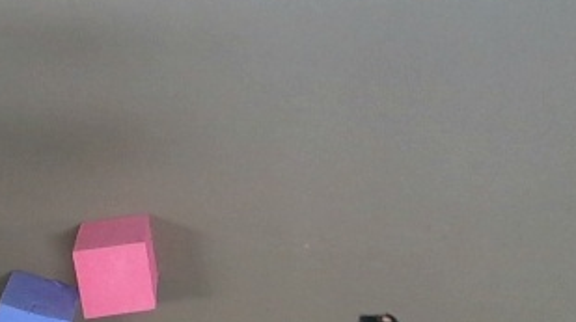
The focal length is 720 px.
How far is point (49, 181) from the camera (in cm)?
62.4
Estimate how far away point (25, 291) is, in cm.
60.8
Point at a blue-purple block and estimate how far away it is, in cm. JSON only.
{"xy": [36, 308], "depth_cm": 58.9}
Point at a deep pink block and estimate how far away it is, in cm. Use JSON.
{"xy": [114, 248], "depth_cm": 57.1}
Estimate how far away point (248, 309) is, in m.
0.644
